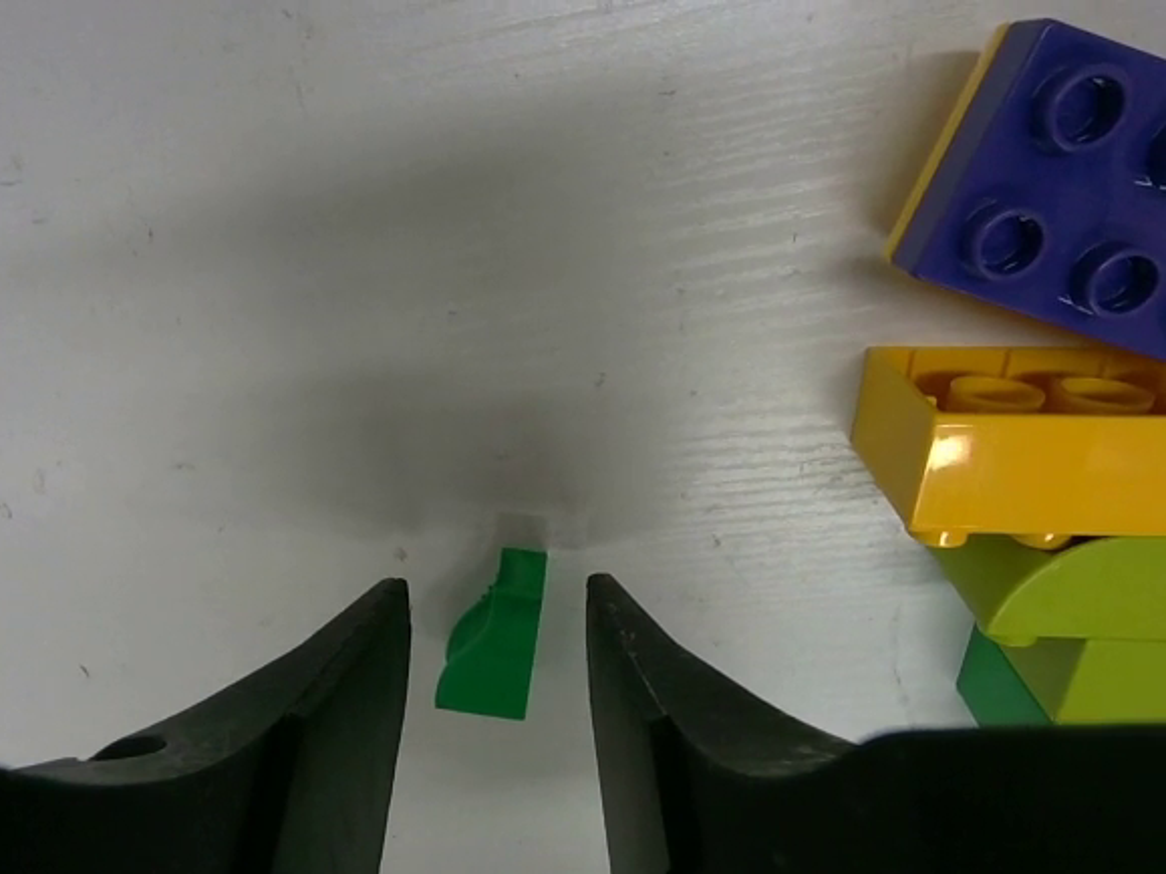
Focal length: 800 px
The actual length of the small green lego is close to 3.3 cm.
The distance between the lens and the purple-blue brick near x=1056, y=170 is 9.6 cm.
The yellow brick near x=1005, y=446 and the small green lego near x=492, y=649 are 9.3 cm apart.
